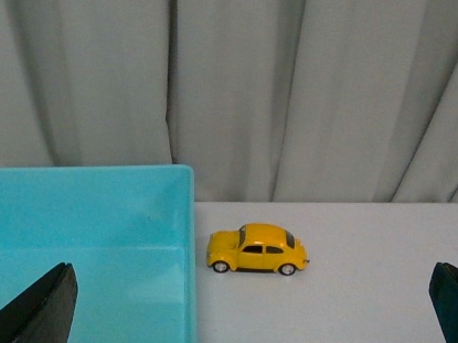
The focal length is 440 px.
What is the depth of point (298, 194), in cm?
56.4
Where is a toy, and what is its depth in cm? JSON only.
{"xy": [255, 247], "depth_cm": 44.4}
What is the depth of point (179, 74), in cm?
45.4
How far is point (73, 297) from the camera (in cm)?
10.1
